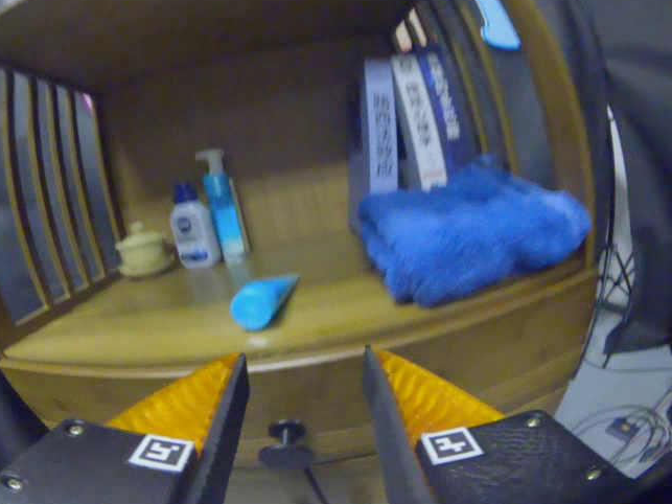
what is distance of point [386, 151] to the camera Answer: 37.4 cm
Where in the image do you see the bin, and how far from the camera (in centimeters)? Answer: I can't find the bin in this picture.
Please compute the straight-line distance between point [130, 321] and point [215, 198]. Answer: 23.6 cm
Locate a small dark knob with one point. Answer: [286, 433]
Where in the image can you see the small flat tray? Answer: The camera can't see the small flat tray from here.
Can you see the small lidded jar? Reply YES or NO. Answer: YES
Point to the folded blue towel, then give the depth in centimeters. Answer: [467, 231], 22.0 cm
